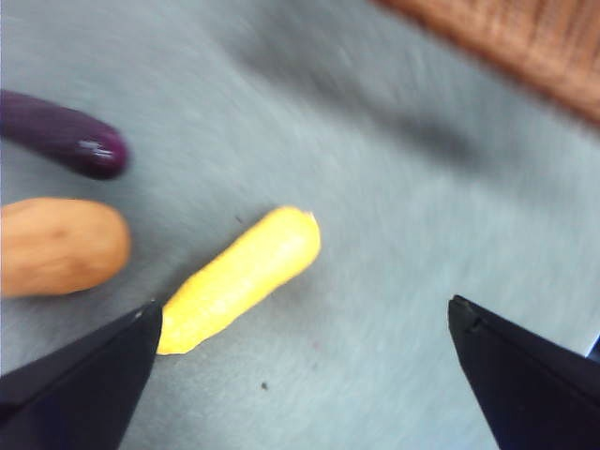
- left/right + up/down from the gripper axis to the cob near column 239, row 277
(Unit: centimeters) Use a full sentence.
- Aligning the claw with the cob near column 239, row 277 in the gripper's own frame takes 4.3 cm to the left and 5.5 cm down.
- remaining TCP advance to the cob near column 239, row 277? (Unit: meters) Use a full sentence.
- In the gripper's forward direction, the gap from the tips to the cob near column 239, row 277 measures 0.129 m.
